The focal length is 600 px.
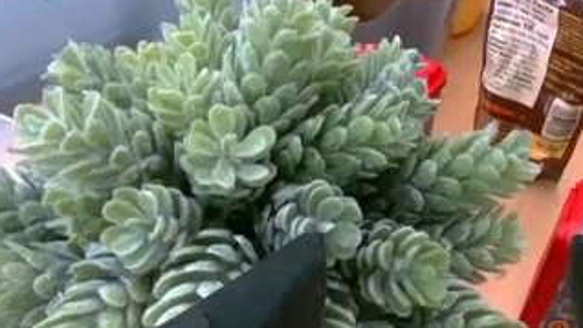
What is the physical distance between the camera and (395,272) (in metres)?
0.125

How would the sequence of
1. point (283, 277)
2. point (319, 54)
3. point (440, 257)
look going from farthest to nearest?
point (319, 54) > point (440, 257) > point (283, 277)

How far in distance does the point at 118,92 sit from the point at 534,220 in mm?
238

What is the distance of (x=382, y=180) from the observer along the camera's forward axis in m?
0.150

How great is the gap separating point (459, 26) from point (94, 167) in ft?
1.454

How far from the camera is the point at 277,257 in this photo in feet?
0.310

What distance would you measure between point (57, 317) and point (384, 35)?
0.959 ft

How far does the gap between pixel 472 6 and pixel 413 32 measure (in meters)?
0.166

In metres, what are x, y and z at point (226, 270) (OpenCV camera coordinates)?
(-0.012, 0.021, 0.121)

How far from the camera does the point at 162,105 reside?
0.466ft

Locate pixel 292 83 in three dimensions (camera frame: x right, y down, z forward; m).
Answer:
(0.001, -0.019, 0.140)

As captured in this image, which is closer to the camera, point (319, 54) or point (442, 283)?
point (442, 283)

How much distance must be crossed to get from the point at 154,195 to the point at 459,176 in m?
0.072

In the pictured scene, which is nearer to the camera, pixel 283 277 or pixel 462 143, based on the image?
pixel 283 277

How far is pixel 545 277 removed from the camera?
0.713 feet

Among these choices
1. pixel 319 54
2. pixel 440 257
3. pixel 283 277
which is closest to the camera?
pixel 283 277

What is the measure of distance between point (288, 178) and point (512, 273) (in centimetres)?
17.7

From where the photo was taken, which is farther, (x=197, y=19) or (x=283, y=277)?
(x=197, y=19)

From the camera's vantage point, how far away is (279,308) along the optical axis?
0.078 metres

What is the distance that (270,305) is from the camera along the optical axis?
0.077m

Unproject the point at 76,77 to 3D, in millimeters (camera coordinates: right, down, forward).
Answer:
(-52, -21, 153)

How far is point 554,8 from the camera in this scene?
0.284 meters

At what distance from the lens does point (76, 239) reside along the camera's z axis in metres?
0.145
